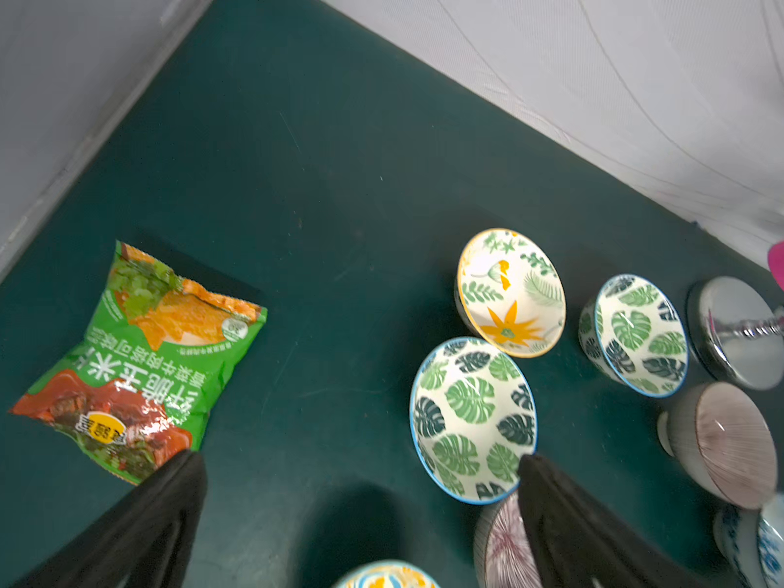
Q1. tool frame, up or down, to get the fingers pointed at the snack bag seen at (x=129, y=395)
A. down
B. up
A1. A. down

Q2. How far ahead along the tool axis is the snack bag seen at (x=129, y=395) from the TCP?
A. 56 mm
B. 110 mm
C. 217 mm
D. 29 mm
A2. B. 110 mm

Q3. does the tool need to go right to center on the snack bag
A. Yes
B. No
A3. B. No

